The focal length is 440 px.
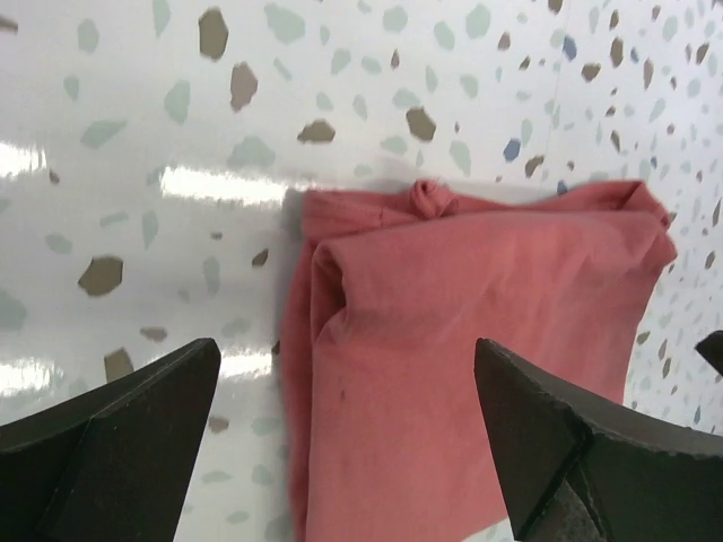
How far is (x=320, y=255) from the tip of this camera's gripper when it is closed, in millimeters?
52

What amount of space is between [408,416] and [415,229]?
0.098 meters

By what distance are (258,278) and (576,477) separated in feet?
0.547

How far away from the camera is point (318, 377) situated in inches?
7.77

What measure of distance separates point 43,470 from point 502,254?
0.191 m

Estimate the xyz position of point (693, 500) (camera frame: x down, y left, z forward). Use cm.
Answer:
(2.7, -3.9, 5.3)

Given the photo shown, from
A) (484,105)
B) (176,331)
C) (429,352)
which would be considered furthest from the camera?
(484,105)

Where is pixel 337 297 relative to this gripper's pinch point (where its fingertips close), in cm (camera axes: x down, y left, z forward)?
(-1.4, 0.6, 4.7)

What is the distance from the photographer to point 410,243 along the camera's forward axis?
0.193 metres

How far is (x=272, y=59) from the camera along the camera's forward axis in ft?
0.652

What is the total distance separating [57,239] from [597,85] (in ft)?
1.092

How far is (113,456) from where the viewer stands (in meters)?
0.086

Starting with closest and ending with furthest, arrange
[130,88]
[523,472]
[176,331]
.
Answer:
[523,472] → [130,88] → [176,331]

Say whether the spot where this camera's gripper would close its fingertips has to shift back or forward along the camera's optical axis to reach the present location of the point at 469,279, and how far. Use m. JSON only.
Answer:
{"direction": "forward", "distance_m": 0.056}

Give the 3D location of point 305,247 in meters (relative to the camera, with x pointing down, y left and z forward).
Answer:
(-0.012, 0.029, 0.204)

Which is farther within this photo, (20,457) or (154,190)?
(154,190)

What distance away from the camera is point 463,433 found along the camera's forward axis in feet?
0.817

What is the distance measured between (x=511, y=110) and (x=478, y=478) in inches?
8.82

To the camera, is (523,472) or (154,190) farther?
(154,190)

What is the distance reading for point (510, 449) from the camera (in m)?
0.113

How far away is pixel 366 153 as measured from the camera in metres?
0.229

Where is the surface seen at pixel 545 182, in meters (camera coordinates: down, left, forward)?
(-0.062, -0.118, 0.294)

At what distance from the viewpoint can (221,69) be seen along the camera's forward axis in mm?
189

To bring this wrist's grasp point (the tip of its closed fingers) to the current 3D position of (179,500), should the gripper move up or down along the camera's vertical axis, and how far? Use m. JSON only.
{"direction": "down", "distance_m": 0.035}

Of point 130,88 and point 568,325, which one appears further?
point 568,325

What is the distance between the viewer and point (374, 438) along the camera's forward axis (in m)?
0.218

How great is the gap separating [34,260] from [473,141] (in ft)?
0.739
